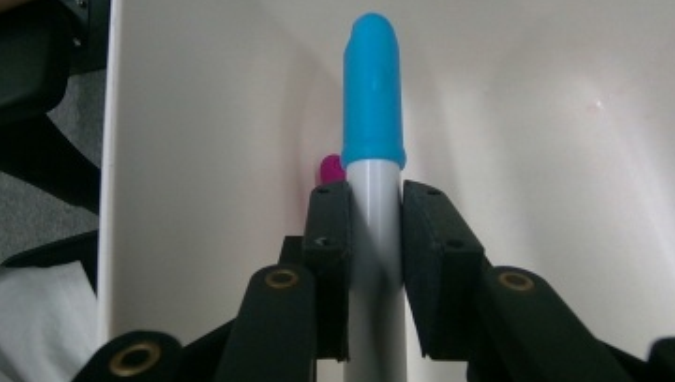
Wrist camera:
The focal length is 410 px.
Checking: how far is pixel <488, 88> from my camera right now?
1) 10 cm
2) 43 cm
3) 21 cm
3
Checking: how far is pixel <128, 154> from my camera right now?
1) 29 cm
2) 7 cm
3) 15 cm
2
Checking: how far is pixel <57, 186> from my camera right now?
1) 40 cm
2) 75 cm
1
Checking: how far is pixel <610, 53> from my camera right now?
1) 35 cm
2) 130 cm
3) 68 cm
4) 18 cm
4
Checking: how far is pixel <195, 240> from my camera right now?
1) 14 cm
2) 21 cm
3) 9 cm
3
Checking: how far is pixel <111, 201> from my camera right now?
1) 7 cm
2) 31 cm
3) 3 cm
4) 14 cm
1
